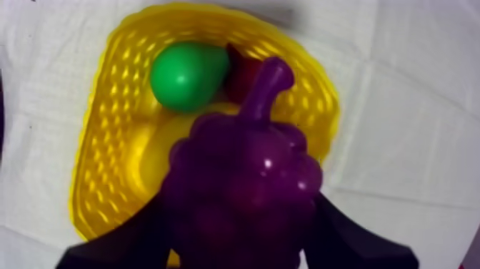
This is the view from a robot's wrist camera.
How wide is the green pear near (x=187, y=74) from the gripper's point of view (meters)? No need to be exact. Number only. 0.06
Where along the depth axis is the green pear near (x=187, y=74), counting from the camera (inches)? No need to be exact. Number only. 9
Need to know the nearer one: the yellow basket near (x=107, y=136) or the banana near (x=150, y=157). yellow basket
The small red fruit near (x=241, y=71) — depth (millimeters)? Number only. 247
